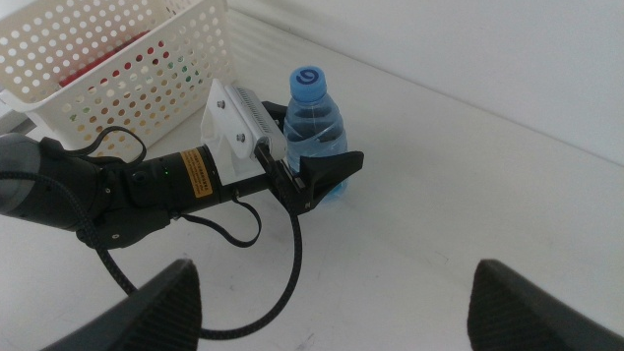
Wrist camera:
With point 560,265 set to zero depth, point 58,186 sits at -14.2 centimeters.
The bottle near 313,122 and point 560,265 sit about 28.3 centimeters from each other.
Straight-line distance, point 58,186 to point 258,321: 21.6 centimeters.
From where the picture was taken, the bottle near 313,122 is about 40.2 centimeters away.
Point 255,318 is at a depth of 43.3 centimeters.
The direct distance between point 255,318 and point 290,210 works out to 12.2 centimeters.
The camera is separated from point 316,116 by 39.8 centimeters.
